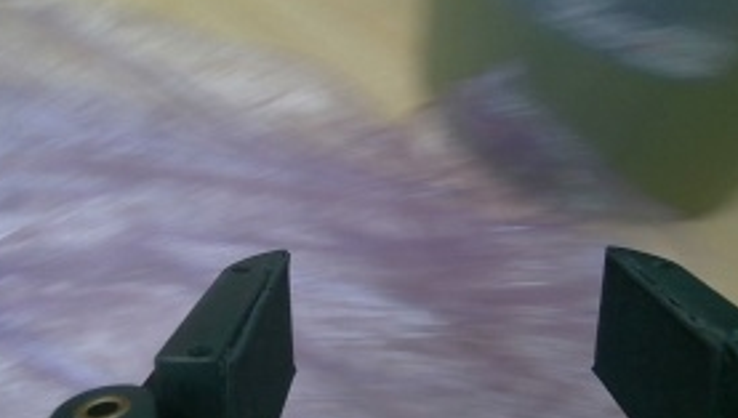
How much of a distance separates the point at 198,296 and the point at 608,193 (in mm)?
146

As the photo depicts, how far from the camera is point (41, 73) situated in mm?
235

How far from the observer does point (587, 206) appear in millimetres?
215

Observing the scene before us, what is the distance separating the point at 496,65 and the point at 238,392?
0.162 m

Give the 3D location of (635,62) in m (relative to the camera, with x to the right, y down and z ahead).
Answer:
(0.076, -0.042, 0.165)

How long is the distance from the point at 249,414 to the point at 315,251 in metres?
0.121

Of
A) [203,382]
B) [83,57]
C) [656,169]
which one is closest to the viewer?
[203,382]

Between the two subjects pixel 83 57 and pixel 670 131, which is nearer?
pixel 670 131

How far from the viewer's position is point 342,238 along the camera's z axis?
0.651ft

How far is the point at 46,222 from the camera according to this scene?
0.191 metres

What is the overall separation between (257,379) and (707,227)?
0.673 feet

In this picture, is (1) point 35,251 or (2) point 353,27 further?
(2) point 353,27

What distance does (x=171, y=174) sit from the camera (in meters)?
0.208

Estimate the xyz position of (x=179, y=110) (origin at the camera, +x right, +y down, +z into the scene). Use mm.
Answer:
(-72, -38, 229)

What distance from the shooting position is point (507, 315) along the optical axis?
0.608 feet

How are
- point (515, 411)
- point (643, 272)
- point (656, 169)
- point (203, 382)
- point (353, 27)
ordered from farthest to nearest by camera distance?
point (353, 27), point (656, 169), point (515, 411), point (643, 272), point (203, 382)

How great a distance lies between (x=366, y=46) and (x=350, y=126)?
0.054m

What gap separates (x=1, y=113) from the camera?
21.9 centimetres

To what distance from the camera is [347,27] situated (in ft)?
0.903

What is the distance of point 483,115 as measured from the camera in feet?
0.716

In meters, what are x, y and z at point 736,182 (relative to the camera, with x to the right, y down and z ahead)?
(0.135, -0.010, 0.206)

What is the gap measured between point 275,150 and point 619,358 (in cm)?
15.7

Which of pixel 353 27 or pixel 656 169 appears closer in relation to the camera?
pixel 656 169
